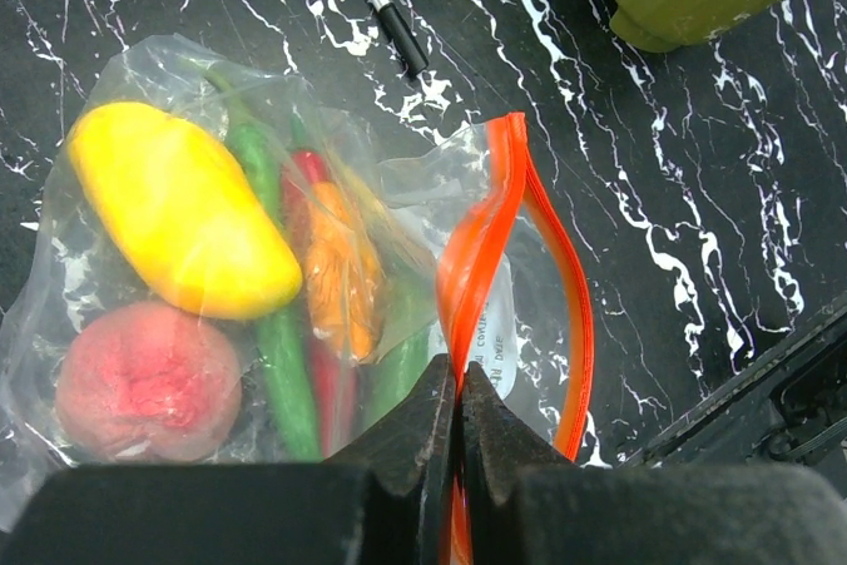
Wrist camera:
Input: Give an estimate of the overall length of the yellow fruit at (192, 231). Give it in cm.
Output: 11.1 cm.
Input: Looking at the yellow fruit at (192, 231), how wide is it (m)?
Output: 0.061 m.
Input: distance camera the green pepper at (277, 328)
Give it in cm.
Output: 25.4 cm.
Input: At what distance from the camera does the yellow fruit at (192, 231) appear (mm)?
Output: 231 mm.
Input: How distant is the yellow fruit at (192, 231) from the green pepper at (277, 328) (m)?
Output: 0.057 m.
